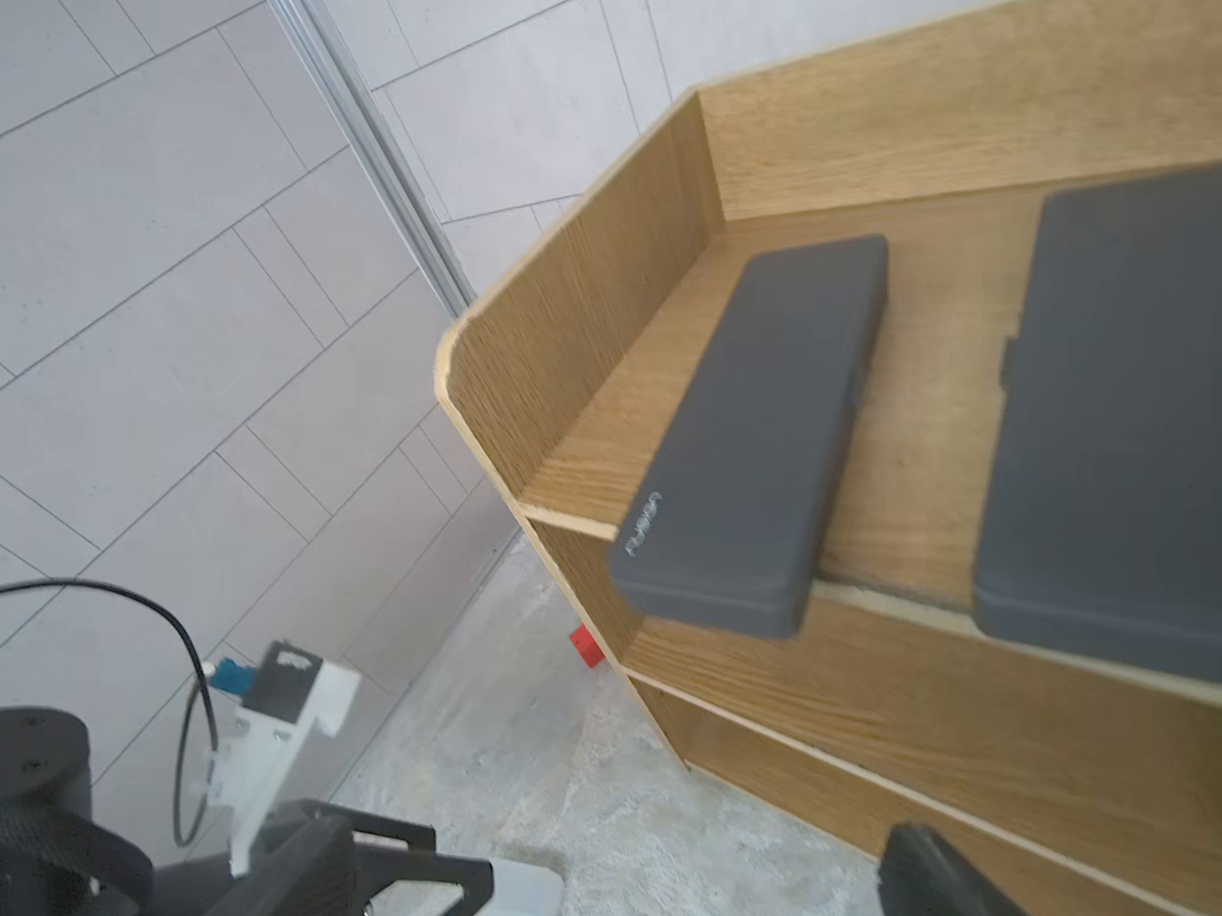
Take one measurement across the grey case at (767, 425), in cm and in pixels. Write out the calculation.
Actual span: about 7.0 cm
Edges: (681, 402), (846, 447)
Apparent span = sqrt((846 - 681)^2 + (447 - 402)^2) = 171 px
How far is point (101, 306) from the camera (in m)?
0.525
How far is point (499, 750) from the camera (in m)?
0.613
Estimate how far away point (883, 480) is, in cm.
22.5
